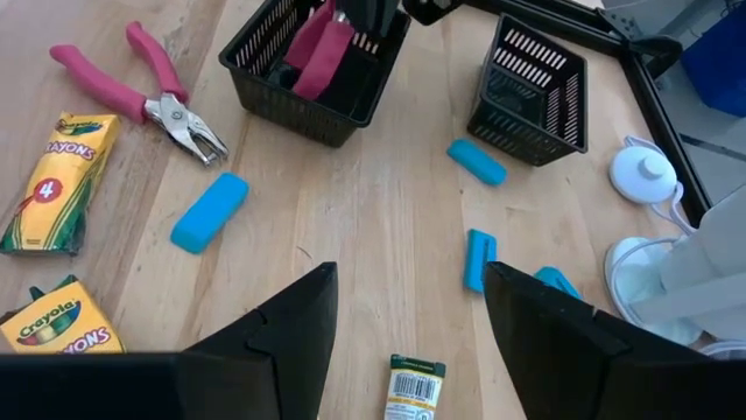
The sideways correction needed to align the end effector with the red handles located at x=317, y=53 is five centimetres left.
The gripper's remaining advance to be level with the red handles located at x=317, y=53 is twenty centimetres.
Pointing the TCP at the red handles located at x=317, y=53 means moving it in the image up.
